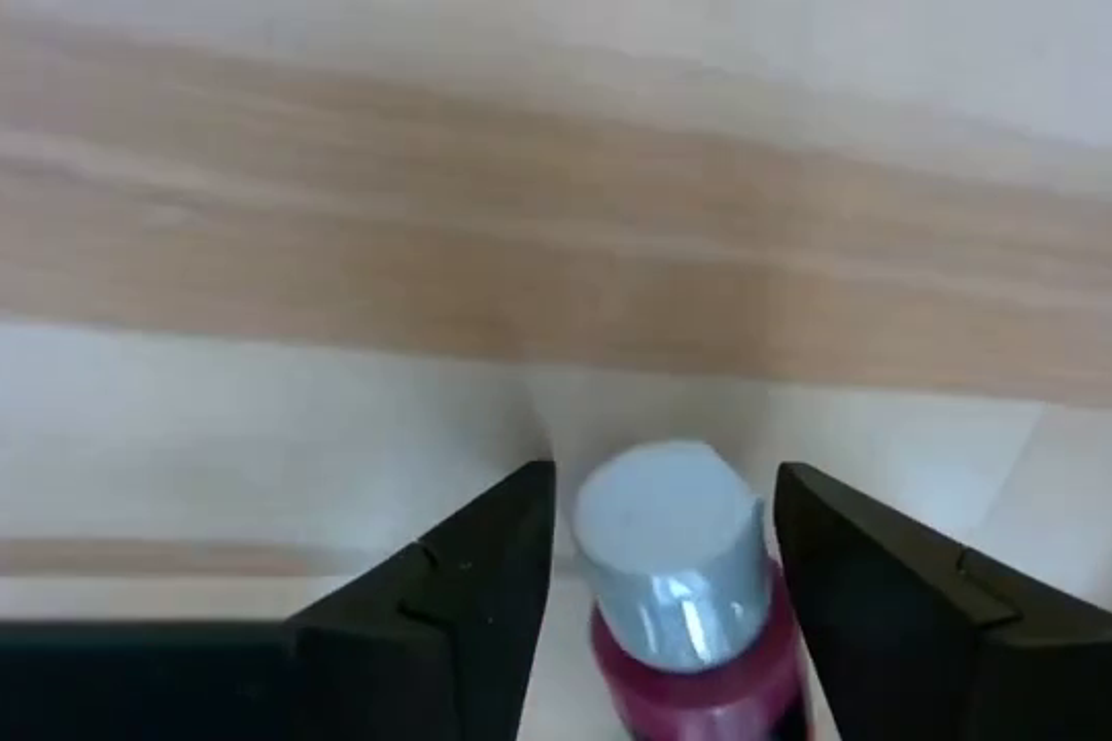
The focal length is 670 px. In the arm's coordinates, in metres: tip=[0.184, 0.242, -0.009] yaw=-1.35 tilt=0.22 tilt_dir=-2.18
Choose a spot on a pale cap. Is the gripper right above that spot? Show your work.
Pale cap: at (670, 597)
Spot straight below the gripper: (668, 487)
Offset right in the image ~ -0.006 m
Offset up in the image ~ 0.004 m
Image right, in the arm's axes = (cos(yaw), sin(yaw)) = (cos(-1.35), sin(-1.35)) = (0.219, -0.976)
Image up, in the arm's axes = (-sin(yaw), cos(yaw)) = (0.976, 0.219)
Move = offset right * image right + offset up * image up = -0.006 * (0.219, -0.976) + 0.004 * (0.976, 0.219) = (0.003, 0.007) m
Target = tip + move = (0.184, 0.242) + (0.003, 0.007) = (0.187, 0.249) m
Distance to move = sqrt(0.003**2 + 0.007**2) = 0.008 m
Lined up (within 0.02 m)? 0.008 < 0.02, so yes
